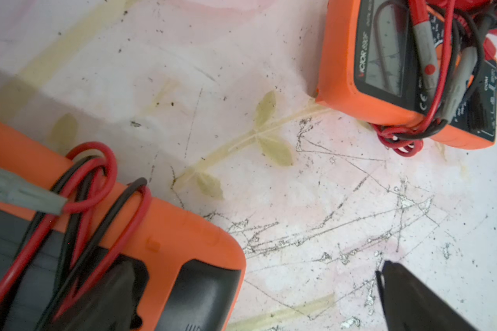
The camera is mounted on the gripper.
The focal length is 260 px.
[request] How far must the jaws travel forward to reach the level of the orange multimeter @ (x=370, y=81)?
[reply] 8.7 cm.
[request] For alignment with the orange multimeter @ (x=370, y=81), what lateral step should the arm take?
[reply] Right by 6.5 cm.
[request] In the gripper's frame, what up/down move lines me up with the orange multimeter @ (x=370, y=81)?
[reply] Up by 4.4 cm.
